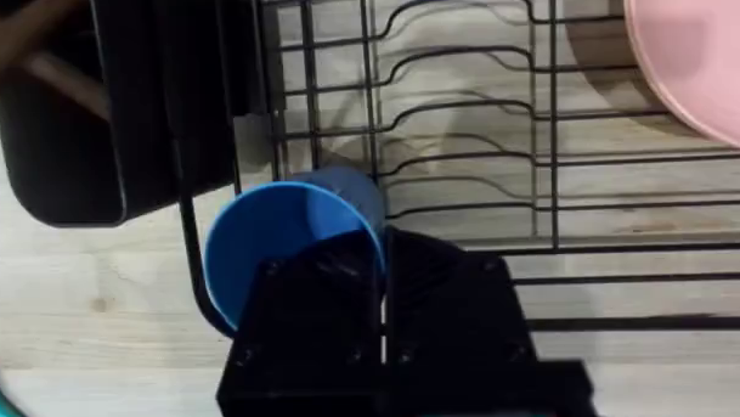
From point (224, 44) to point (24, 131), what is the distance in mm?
105

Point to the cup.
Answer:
[286, 241]

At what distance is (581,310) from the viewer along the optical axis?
0.299 metres

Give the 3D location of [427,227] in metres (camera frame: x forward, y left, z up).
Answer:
(0.300, -0.038, -0.013)

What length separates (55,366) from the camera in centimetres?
35.2

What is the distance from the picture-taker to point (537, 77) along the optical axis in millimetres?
275

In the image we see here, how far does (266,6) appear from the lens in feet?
0.929

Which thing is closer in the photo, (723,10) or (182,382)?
(723,10)

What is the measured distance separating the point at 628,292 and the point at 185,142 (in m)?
0.285

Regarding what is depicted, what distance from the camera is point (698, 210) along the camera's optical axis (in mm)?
279

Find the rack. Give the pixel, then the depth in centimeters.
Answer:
(469, 169), 29.0 centimeters

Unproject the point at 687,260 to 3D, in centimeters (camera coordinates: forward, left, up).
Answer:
(28.5, -20.5, -3.4)

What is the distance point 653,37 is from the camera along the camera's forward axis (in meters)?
0.234

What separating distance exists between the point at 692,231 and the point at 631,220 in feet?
0.125

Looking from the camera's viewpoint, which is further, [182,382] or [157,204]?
[182,382]

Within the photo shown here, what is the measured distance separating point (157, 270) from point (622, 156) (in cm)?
32.8

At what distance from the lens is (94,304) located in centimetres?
33.8

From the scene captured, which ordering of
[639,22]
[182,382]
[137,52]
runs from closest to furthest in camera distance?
[137,52]
[639,22]
[182,382]

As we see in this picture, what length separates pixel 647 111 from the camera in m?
0.271
